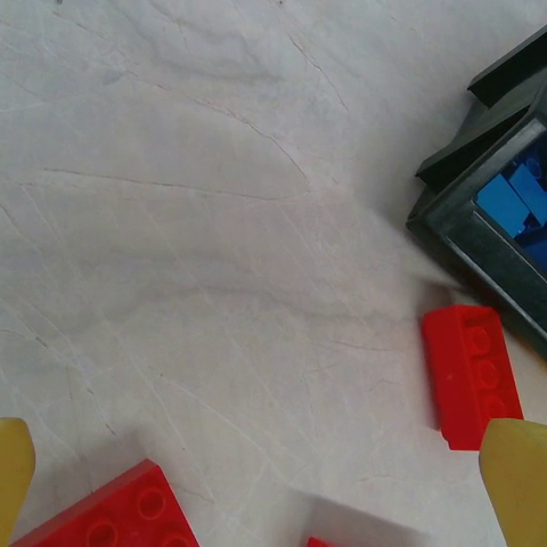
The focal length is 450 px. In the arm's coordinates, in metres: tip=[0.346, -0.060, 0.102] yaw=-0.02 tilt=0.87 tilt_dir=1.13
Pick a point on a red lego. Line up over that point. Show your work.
Red lego: at (473, 384)
Going straight down, the gripper lands at: (157, 435)
Error right in the picture ~ 0.131 m
Error up in the picture ~ 0.019 m
Picture right, in the arm's axes = (cos(yaw), sin(yaw)) = (cos(-0.02), sin(-0.02)) = (1.000, -0.020)
Picture up, in the arm's axes = (-sin(yaw), cos(yaw)) = (0.020, 1.000)
Move = error right * picture right + error up * picture up = 0.131 * (1.000, -0.020) + 0.019 * (0.020, 1.000) = (0.131, 0.016) m
New position = tip + move = (0.346, -0.060) + (0.131, 0.016) = (0.477, -0.044) m
Distance to move = sqrt(0.131**2 + 0.016**2) = 0.132 m
Lined up to begin with (within 0.02 m)? 0.132 >= 0.02, so no
